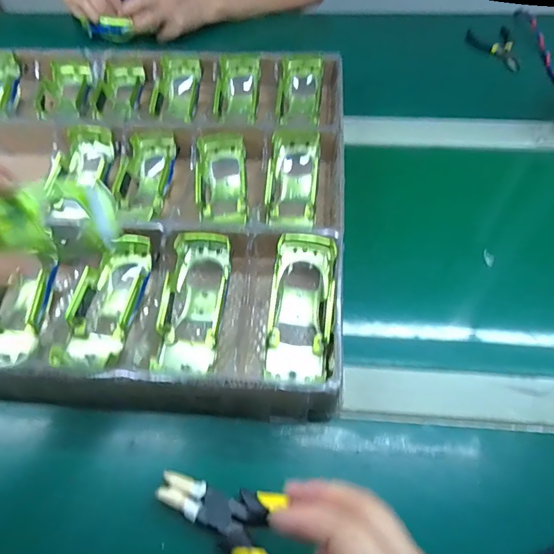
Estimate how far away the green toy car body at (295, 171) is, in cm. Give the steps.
Edge pixels: (296, 129), (288, 224)
True size across the view ≈ 10.5 cm
Size in the image = √((296 - 288)² + (224 - 129)²) = 95 px
Focal length ≈ 420 px
Distance = focal length · true size / size in the image = 420 · 10.5 / 95 = 46.4 cm
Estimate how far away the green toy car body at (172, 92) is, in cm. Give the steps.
Edge pixels: (182, 56), (170, 118)
True size across the view ≈ 8.3 cm
Size in the image = √((182 - 170)² + (118 - 56)²) = 63 px
Distance = focal length · true size / size in the image = 420 · 8.3 / 63 = 55.3 cm
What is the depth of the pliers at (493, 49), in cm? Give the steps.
Edge pixels: (465, 34), (519, 67)
True size across the view ≈ 9.2 cm
Size in the image = √((519 - 465)² + (67 - 34)²) = 63 px
Distance = focal length · true size / size in the image = 420 · 9.2 / 63 = 61.3 cm
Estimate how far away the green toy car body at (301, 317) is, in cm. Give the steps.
Edge pixels: (306, 233), (297, 381)
True size across the view ≈ 13.0 cm
Size in the image = √((306 - 297)² + (381 - 233)²) = 148 px
Distance = focal length · true size / size in the image = 420 · 13.0 / 148 = 36.9 cm
